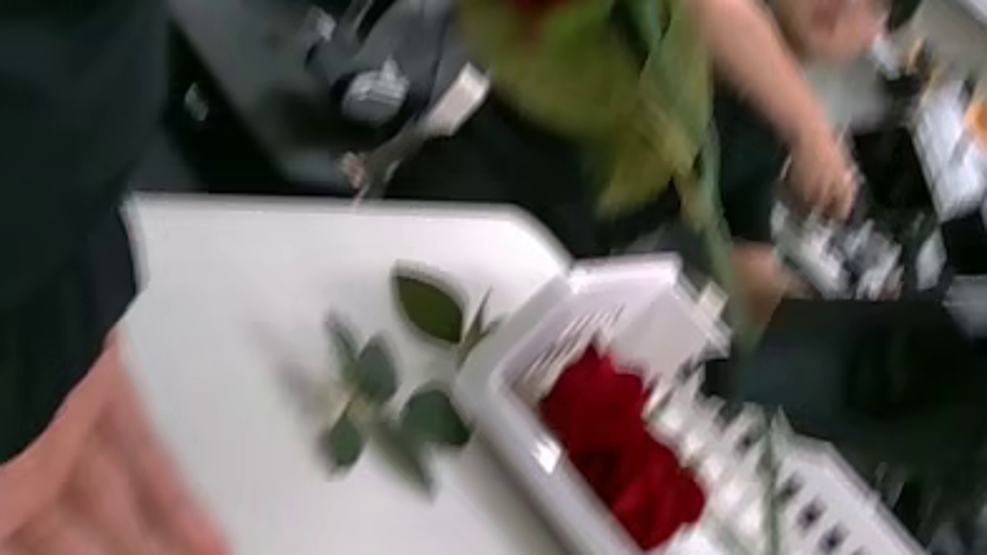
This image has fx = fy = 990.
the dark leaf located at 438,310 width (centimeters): 5.4
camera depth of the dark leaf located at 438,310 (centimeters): 70.7
